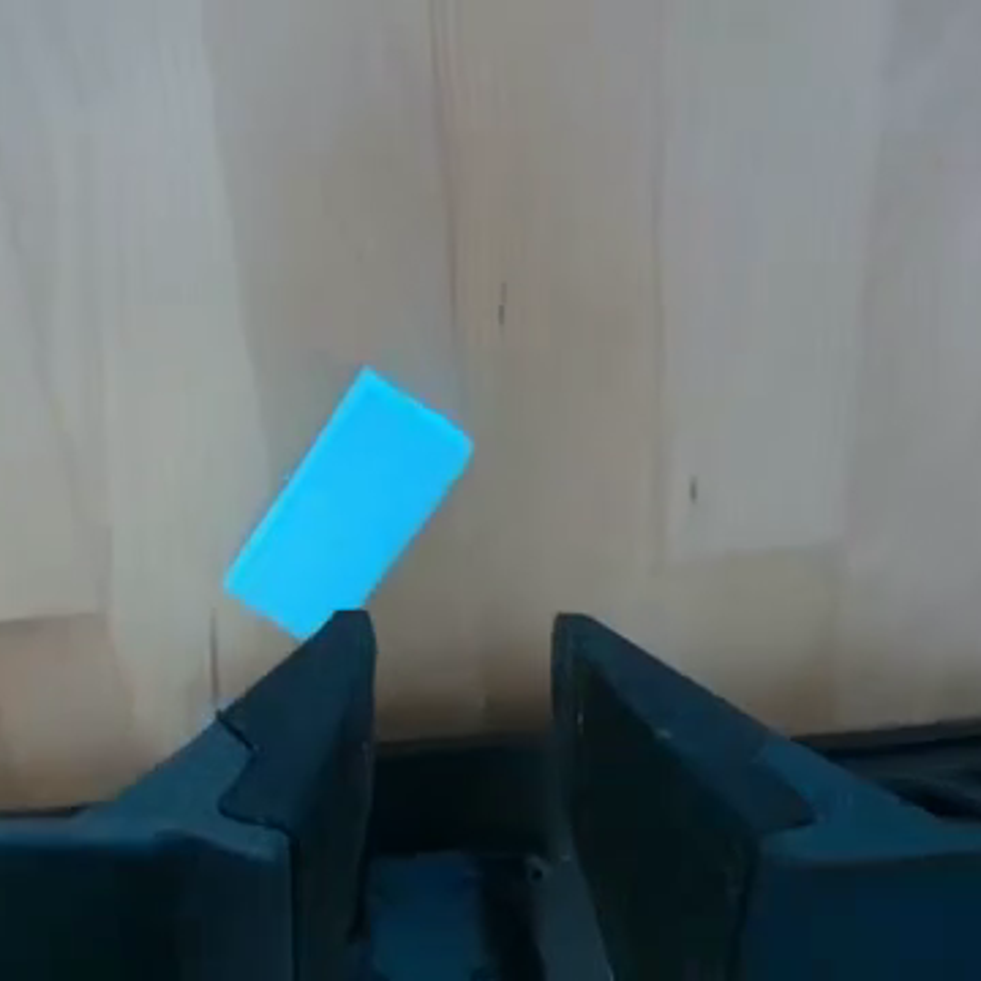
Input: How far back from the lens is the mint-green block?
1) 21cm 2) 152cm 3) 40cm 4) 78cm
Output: 1)
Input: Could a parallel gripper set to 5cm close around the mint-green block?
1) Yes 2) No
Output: 1)
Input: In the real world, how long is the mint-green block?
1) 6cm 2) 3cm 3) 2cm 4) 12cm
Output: 1)
